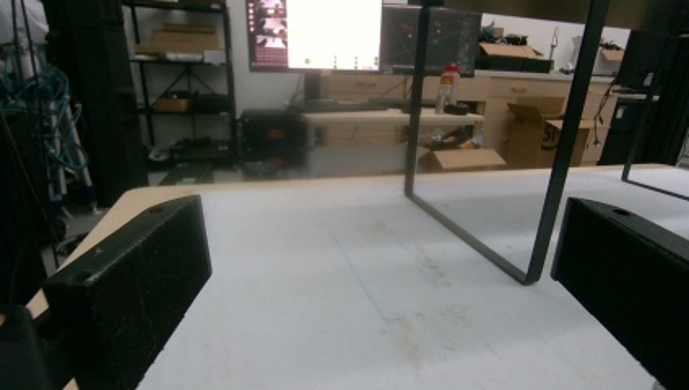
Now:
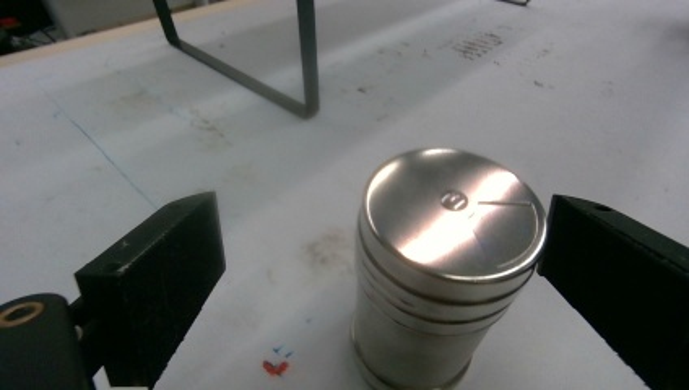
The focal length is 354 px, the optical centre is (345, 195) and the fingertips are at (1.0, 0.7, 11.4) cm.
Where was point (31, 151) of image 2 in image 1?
[300, 244]
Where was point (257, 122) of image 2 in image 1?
[475, 274]
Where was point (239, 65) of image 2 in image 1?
[461, 224]
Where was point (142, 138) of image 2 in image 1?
[376, 258]
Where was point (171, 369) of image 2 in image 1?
out of view
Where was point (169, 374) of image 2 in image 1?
out of view
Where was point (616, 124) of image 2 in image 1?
out of view
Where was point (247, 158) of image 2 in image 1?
[464, 302]
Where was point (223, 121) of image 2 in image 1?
[444, 264]
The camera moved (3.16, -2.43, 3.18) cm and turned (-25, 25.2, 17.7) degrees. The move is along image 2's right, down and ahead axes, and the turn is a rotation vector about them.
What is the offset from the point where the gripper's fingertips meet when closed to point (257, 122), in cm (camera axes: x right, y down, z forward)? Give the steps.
Same point in image 1: (475, 274)
Lens distortion: small
Corrected for the turn = (475, 274) rotated by (25, -25.2, -17.7) degrees = (307, 99)
Shift in x = 307 - 257 = 50 px
Pixels from centre = 307 - 345 = -38 px
Depth = (focal length * move right - pixels from centre * move ahead) / shift = (354 * 3.16 - (-38) * 3.18) / 50 = (1118.64 - (-120.84)) / 50 = 1239.48 / 50 = 24.8 cm
Right of the camera = (x - centre x) * depth / focal length = (257 - 345) * 24.8 / 354 = -6.2 cm
Down from the camera = (y - centre y) * depth / focal length = (122 - 195) * 24.8 / 354 = -5.1 cm
Offset = (right, down, depth) - fingertips = (-6.2, -5.1, 24.8) - (1.0, 0.7, 11.4) = (-7.2, -5.8, 13.4) cm
Would the fingertips close on that exact spot? no
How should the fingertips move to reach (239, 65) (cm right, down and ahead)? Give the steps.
Same point in image 1: (461, 224)
Lens distortion: small
Corrected for the turn = (461, 224) rotated by (25, -25.2, -17.7) degrees = (282, 52)
Shift in x = 282 - 239 = 43 px
Pixels from centre = 282 - 345 = -63 px
Depth = (focal length * move right - pixels from centre * move ahead) / shift = (354 * 3.16 - (-63) * 3.18) / 43 = (1118.64 - (-200.34)) / 43 = 1318.98 / 43 = 30.7 cm
Right of the camera = (x - centre x) * depth / focal length = (239 - 345) * 30.7 / 354 = -9.2 cm
Down from the camera = (y - centre y) * depth / focal length = (65 - 195) * 30.7 / 354 = -11.3 cm
Offset = (right, down, depth) - fingertips = (-9.2, -11.3, 30.7) - (1.0, 0.7, 11.4) = (-10.2, -12.0, 19.3) cm
Would the fingertips close on that exact spot? no
